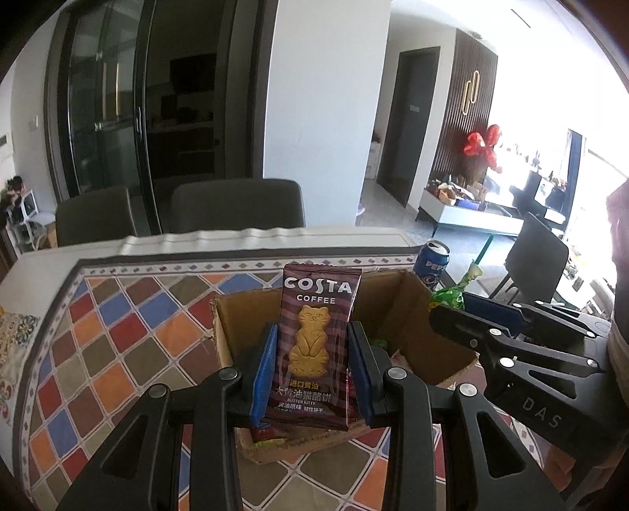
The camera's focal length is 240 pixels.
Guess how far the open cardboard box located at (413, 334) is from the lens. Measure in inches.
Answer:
11.3 inches.
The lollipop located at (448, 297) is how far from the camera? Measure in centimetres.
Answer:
13.3 centimetres.
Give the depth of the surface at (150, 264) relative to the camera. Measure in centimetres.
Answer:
46.1 centimetres.
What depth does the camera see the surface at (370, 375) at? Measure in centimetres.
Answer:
7.7 centimetres.
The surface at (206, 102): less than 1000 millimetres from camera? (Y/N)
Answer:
N.
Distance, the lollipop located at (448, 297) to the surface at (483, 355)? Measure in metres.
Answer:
0.051 metres.
